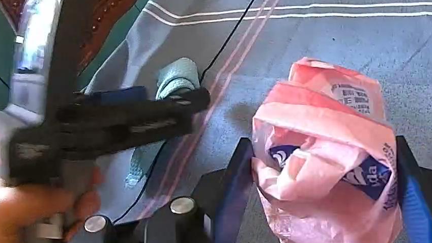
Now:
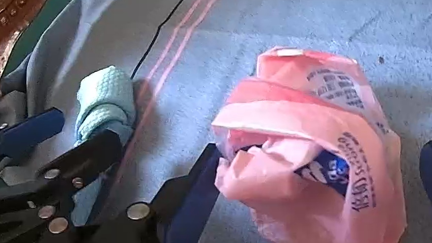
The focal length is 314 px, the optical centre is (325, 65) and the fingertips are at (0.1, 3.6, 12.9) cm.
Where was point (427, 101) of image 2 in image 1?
[403, 122]
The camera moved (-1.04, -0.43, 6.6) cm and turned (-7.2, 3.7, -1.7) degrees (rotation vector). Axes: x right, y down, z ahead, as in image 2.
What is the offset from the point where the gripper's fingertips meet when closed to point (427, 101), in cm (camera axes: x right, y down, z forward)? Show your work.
Match in image 1: (403, 122)
Lens distortion: small
With the camera's turn undone = (403, 122) rotated by (7.2, -3.7, 1.7) degrees = (380, 83)
Parallax in x = 380 − 427 = -47 px
Pixels from centre = 380 − 325 = 55 px
Depth = (focal length × move right − pixels from centre × move ahead) / parallax = (314 × (-1.04) − 55 × 6.6) / (-47) = (-326.56 − 363) / (-47) = -689.56 / (-47) = 14.7 cm
Right of the camera ≈ 5.0 cm
Down from the camera ≈ 1.7 cm
From the fingertips = (right, down, depth) − fingertips = (5.0, 1.7, 14.7) − (0.1, 3.6, 12.9) = (4.9, -1.9, 1.8) cm
Would the fingertips close on that exact spot? no
